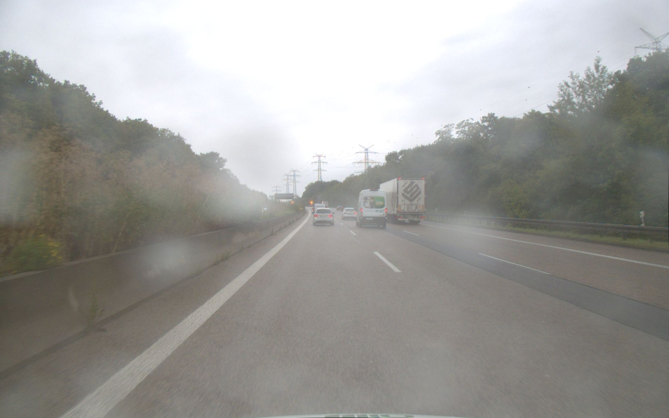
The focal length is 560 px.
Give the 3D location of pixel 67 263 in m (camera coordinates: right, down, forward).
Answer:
(-3.22, 0.66, 6.65)

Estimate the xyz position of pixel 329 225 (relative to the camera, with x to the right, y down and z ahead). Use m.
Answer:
(-0.81, 1.52, 45.03)

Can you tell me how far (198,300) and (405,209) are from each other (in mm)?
40599

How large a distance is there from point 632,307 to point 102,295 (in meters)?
7.84

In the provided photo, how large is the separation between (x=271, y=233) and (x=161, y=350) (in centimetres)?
2436

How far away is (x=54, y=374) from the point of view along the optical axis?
5.25 meters

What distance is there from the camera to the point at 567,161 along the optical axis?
122 feet

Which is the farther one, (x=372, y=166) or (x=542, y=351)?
(x=372, y=166)

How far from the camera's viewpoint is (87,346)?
242 inches

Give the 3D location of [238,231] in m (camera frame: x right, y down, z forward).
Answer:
(-3.57, 0.86, 19.78)

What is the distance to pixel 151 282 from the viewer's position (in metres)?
9.47

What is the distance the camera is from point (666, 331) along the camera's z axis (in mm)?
7129

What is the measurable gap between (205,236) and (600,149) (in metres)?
26.8

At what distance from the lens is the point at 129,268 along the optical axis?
343 inches

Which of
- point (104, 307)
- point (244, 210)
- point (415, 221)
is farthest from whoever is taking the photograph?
point (415, 221)

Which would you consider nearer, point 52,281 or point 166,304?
point 52,281

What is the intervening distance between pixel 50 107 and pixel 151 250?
247 feet

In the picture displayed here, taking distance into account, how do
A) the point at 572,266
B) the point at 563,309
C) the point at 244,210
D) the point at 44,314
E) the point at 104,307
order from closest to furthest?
the point at 44,314 → the point at 104,307 → the point at 563,309 → the point at 572,266 → the point at 244,210

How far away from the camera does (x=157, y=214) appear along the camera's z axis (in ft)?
32.2

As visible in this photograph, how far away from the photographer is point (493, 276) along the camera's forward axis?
1276 cm

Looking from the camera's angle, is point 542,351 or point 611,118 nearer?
point 542,351

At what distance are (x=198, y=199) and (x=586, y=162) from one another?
27.0 m

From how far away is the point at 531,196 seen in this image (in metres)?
43.2
